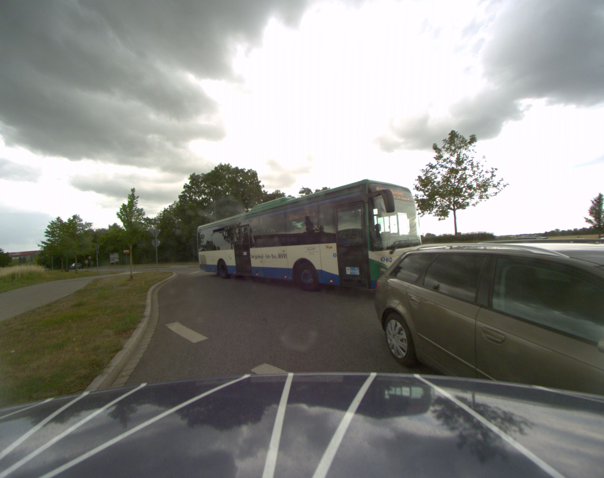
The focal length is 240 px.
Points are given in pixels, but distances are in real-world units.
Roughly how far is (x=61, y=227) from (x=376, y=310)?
3199cm

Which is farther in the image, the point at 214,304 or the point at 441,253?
the point at 441,253

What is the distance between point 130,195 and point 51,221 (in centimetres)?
2326

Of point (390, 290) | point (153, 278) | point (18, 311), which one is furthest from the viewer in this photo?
point (153, 278)

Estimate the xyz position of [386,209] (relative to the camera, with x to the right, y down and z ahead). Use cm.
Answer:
(176, -61, 527)

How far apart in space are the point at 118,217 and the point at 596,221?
4208 cm

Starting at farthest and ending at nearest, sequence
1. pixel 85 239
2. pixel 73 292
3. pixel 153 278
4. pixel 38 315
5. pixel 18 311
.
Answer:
pixel 85 239
pixel 153 278
pixel 73 292
pixel 18 311
pixel 38 315

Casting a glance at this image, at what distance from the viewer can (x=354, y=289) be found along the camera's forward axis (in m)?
6.22

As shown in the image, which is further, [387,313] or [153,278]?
[153,278]

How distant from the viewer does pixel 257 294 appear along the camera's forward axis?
8363 millimetres

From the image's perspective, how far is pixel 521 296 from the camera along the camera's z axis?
201 centimetres

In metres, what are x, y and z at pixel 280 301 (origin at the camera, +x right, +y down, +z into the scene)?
(-0.65, 1.84, 7.06)

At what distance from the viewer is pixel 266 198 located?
4456 cm

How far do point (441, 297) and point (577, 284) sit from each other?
1.18m

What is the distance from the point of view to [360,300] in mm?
6863

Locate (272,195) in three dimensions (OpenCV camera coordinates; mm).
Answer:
(-5717, -8100, 46653)

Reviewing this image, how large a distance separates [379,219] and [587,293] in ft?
12.7

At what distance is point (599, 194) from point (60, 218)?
59.3 m

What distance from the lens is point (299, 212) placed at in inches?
302

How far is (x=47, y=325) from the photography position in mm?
5291

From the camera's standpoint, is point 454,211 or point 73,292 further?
point 454,211

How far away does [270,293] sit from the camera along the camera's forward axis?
8261 millimetres

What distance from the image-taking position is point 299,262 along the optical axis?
25.4 feet
